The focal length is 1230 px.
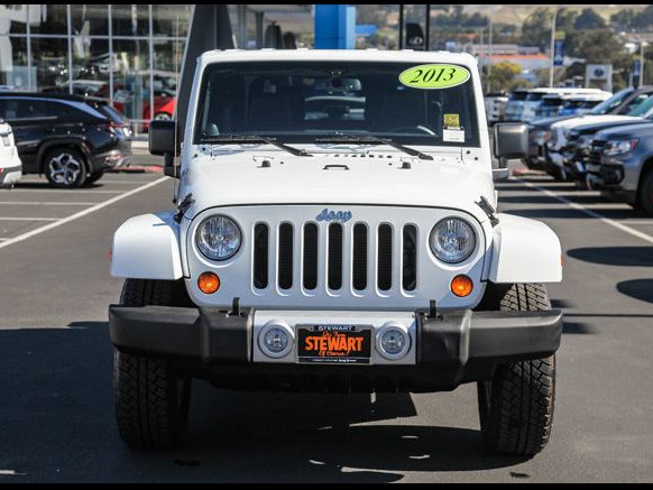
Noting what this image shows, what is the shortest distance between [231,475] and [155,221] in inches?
49.2

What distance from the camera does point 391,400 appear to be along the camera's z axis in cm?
719

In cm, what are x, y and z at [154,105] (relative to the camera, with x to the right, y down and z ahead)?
(-530, -428, 3767)

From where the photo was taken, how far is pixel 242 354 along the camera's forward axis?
527 cm

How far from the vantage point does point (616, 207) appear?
1890cm

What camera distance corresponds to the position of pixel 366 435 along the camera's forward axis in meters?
6.40

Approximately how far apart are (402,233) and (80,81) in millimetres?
33384

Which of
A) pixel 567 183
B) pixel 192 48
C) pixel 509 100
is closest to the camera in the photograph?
pixel 192 48

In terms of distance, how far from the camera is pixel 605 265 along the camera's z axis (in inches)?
500

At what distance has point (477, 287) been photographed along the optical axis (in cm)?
561

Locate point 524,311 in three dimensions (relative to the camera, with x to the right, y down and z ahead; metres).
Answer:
(0.89, 0.30, 5.53)

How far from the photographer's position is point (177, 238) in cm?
565

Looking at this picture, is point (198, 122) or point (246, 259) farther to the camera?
point (198, 122)

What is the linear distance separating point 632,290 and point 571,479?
570 cm

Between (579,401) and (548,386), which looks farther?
(579,401)

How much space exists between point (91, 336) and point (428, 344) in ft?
13.6

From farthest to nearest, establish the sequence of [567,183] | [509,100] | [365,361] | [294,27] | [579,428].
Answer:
[294,27] > [509,100] > [567,183] > [579,428] > [365,361]

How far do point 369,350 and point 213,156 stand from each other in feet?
6.10

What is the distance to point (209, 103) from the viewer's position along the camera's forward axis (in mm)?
7123

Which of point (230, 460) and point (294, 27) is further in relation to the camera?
point (294, 27)

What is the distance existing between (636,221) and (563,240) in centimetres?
261

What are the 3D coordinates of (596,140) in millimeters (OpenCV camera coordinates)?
(3986, -1542, 18146)

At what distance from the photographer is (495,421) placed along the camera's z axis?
581cm
